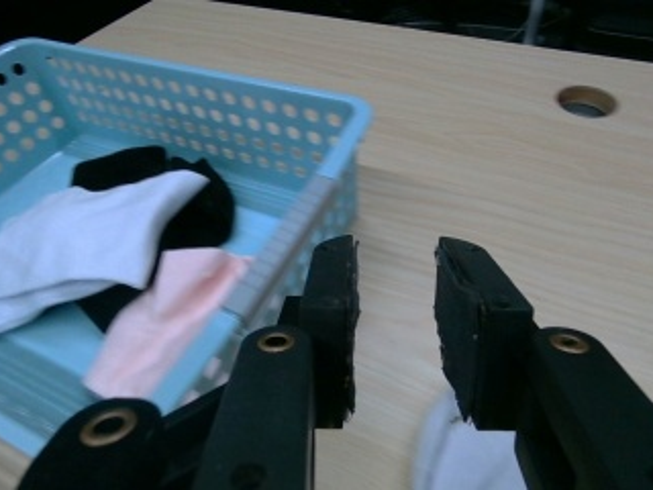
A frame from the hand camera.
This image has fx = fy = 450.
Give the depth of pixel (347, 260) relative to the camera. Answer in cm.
9.3cm.
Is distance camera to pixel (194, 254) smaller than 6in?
No
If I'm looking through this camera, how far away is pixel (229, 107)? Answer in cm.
Maybe 29.2cm.
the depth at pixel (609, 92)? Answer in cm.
36.5cm from the camera.
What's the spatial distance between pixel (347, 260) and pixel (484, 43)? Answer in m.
approx 0.432m
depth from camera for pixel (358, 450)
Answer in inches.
8.2in, roughly.
